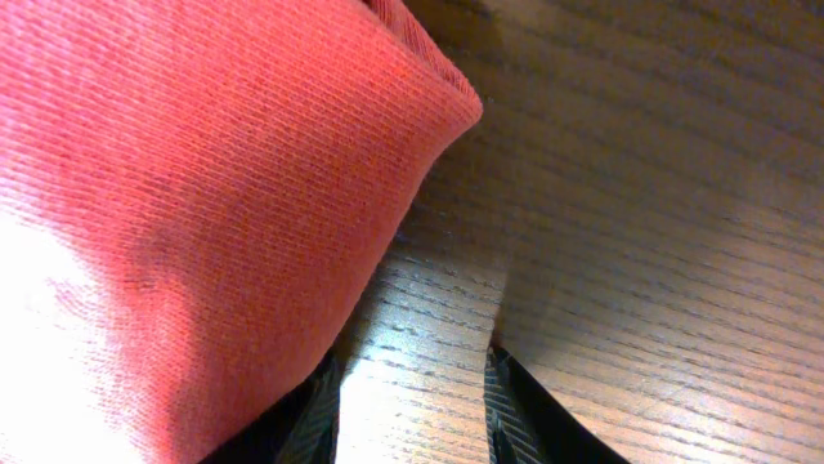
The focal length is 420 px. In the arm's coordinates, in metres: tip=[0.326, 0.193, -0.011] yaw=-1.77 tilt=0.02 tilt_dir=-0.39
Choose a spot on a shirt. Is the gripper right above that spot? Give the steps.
Shirt: pixel (193, 193)
Going straight down, the gripper lands at: (407, 375)
Gap right in the picture ≈ -0.033 m
Gap up in the picture ≈ 0.048 m
Picture right, in the arm's axes = (cos(yaw), sin(yaw)) = (cos(-1.77), sin(-1.77)) = (-0.198, -0.980)
Picture up, in the arm's axes = (-sin(yaw), cos(yaw)) = (0.980, -0.198)
Move = gap right * picture right + gap up * picture up = -0.033 * (-0.198, -0.980) + 0.048 * (0.980, -0.198) = (0.054, 0.023) m
Goal = tip + move = (0.326, 0.193) + (0.054, 0.023) = (0.380, 0.216) m
Length of the move = sqrt(0.054^2 + 0.023^2) = 0.059 m
Lined up (within 0.02 m)? 0.059 >= 0.02, so no
